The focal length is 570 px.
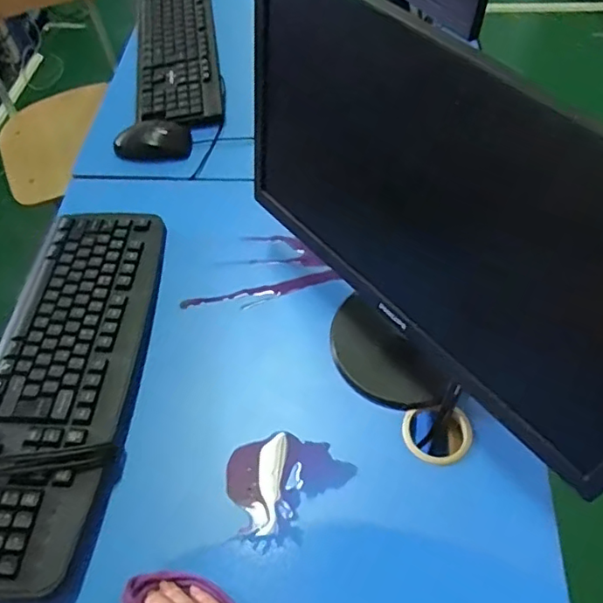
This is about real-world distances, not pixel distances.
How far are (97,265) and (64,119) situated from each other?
2.644 feet

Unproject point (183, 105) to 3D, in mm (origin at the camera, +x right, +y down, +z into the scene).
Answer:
(-178, -295, 860)

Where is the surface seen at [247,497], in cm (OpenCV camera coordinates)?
(-5.2, 19.1, 56.2)

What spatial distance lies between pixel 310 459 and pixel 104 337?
26.6cm

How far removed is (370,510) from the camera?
564 millimetres

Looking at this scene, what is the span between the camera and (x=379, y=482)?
1.884 feet

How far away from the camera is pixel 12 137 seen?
1.307m

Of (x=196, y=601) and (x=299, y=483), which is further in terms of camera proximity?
(x=299, y=483)

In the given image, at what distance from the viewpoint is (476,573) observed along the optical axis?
0.533 metres

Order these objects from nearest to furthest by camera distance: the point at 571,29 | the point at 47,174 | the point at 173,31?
the point at 173,31, the point at 47,174, the point at 571,29

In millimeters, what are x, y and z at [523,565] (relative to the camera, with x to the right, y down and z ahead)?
(201, 239, 524)

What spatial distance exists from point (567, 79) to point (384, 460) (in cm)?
236.1

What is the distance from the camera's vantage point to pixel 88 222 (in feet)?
2.437

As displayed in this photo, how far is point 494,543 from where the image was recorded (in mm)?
541

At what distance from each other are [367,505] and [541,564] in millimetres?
162

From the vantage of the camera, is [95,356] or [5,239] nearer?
[95,356]

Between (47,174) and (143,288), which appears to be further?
(47,174)

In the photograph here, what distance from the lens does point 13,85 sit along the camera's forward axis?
213.8 centimetres

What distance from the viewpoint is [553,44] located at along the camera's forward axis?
93.22 inches

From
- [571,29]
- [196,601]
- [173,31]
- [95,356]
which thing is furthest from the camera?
[571,29]

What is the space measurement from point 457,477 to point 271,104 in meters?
0.417

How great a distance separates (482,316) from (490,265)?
0.155ft

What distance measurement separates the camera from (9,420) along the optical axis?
23.10 inches
